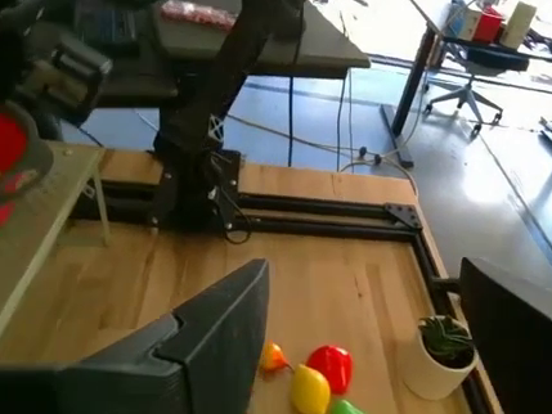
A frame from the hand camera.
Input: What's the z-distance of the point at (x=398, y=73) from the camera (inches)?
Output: Its depth is about 139.4 inches.
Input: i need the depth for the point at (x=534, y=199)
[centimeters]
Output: 241.1 centimeters or so.
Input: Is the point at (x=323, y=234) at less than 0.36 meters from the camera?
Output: No.
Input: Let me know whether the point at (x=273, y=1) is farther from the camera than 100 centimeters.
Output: No.
